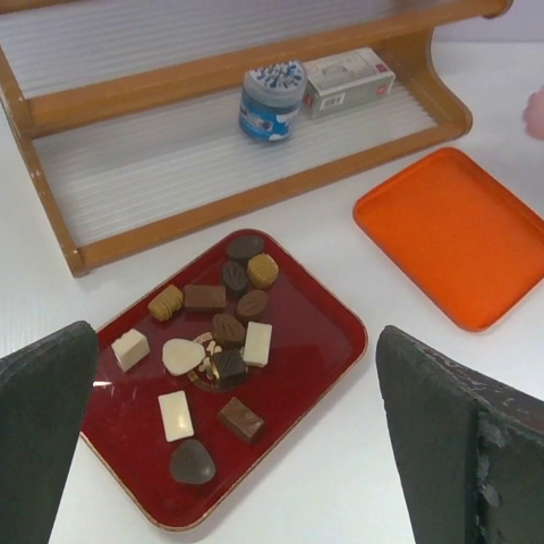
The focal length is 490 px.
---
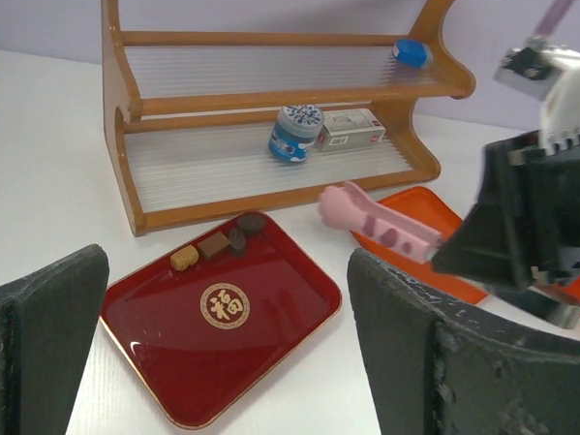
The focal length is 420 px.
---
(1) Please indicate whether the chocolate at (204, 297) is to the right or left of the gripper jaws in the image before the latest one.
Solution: left
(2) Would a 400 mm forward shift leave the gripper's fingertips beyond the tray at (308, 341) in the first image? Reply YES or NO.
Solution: YES
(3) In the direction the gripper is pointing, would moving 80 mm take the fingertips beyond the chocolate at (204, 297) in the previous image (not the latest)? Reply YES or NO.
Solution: NO
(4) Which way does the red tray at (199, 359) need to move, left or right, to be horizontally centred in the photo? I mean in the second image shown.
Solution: right
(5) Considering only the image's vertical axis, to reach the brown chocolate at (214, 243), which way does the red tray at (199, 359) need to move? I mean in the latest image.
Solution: up
